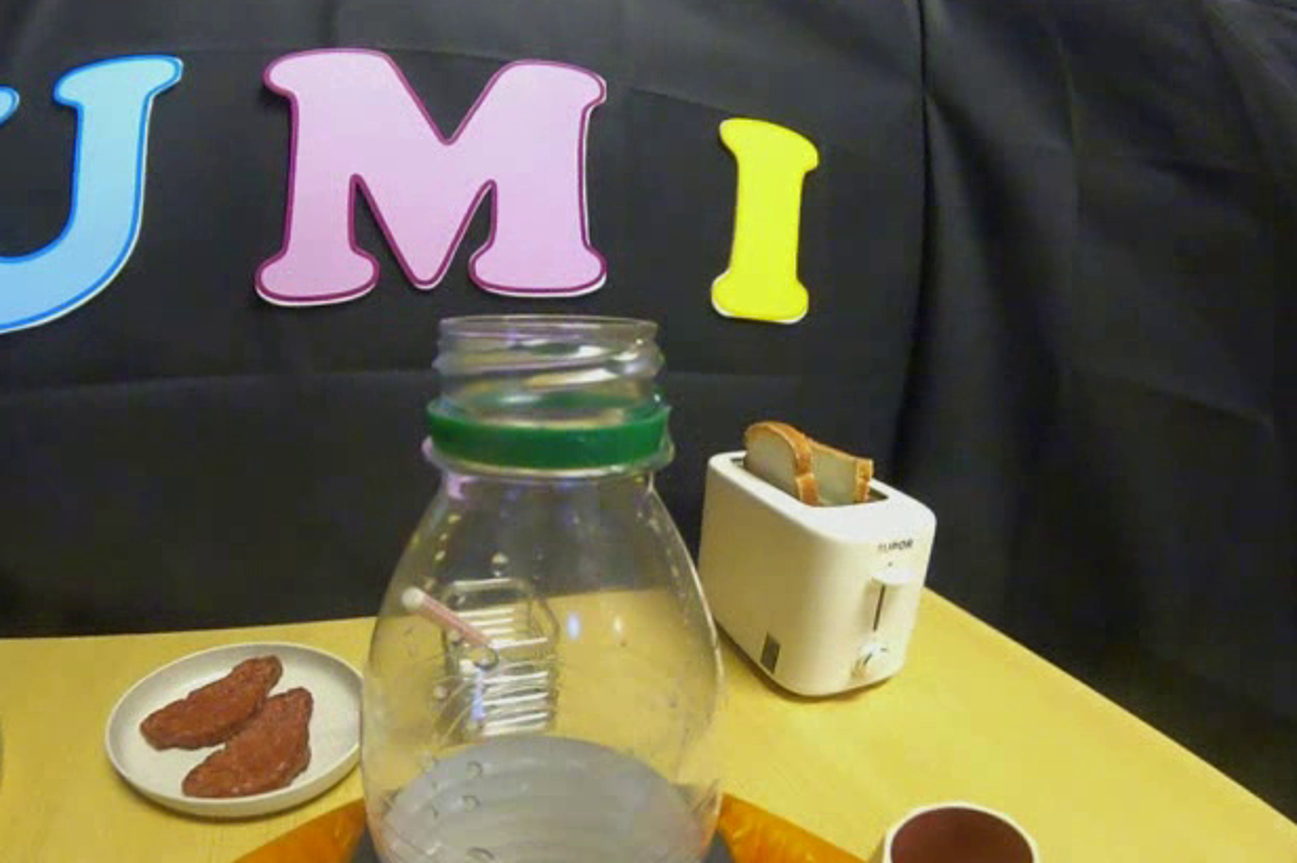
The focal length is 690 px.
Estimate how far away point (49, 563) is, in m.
0.541
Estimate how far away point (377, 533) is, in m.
0.663
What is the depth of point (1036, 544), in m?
0.883
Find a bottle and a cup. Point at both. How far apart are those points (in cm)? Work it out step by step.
Bottle: at (546, 643), depth ≈ 8.9 cm
Cup: at (959, 847), depth ≈ 23.7 cm
Gap in the image plane ≈ 23.7 cm
Depth gap = 23.7 − 8.9 = 14.8 cm
Straight-line distance = √(gap in the image plane² + depth gap²) = √(23.7² + 14.8²) = 27.9 cm
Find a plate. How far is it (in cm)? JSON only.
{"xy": [154, 769], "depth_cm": 37.7}
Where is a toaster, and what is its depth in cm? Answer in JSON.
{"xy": [809, 569], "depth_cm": 46.4}
